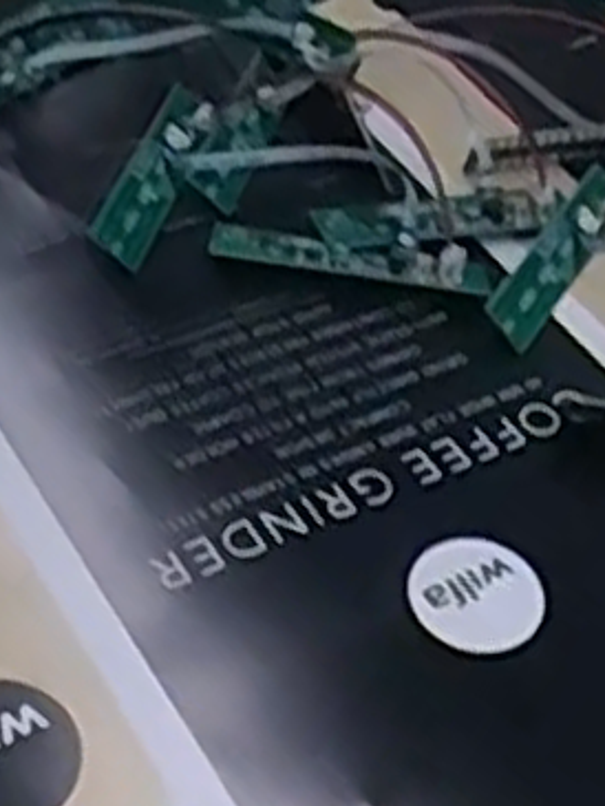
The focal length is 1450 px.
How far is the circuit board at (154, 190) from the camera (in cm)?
44.7
